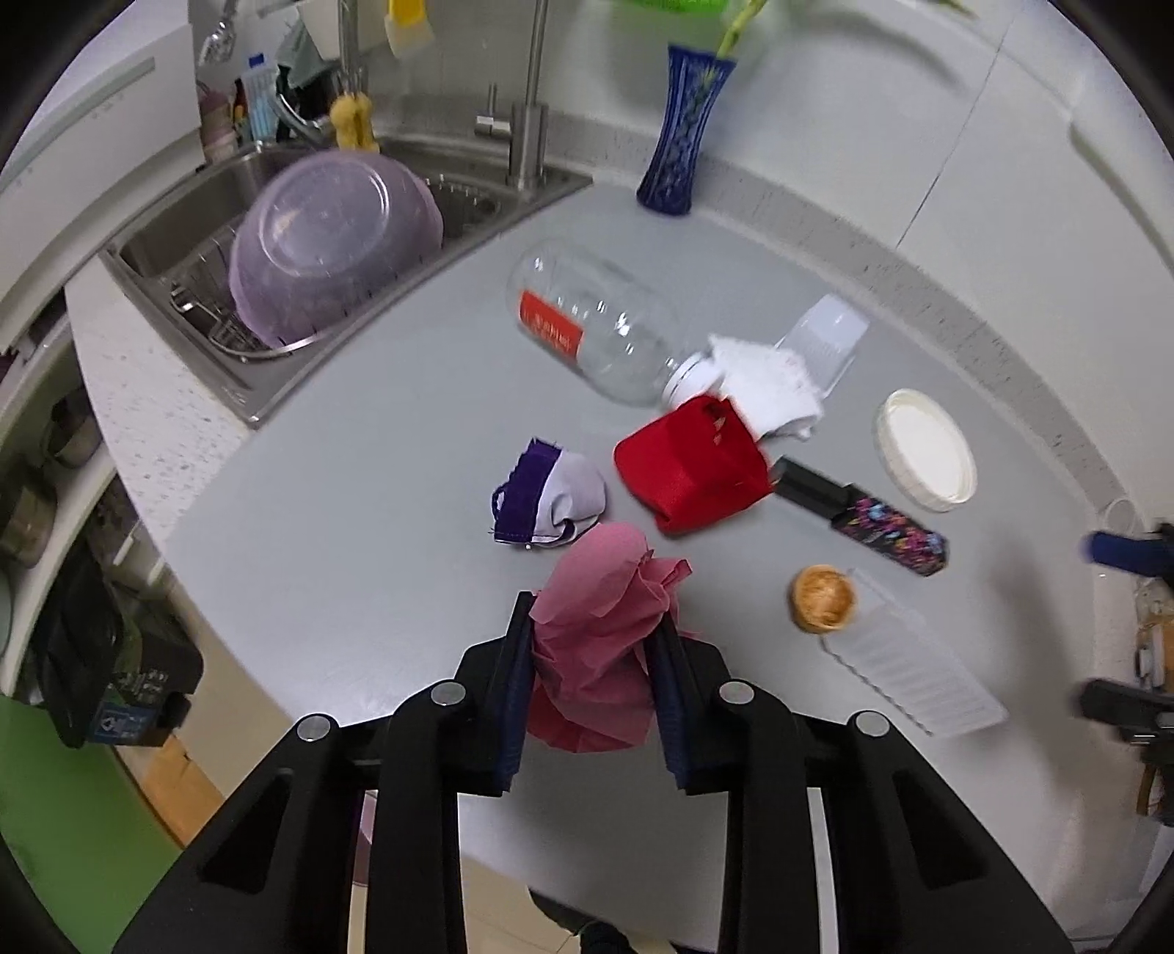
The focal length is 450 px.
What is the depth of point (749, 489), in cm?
17.9
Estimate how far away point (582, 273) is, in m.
0.218
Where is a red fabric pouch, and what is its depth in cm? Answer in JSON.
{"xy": [695, 465], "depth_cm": 17.0}
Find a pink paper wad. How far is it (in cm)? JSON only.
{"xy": [609, 591], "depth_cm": 9.8}
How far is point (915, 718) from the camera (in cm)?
18.0
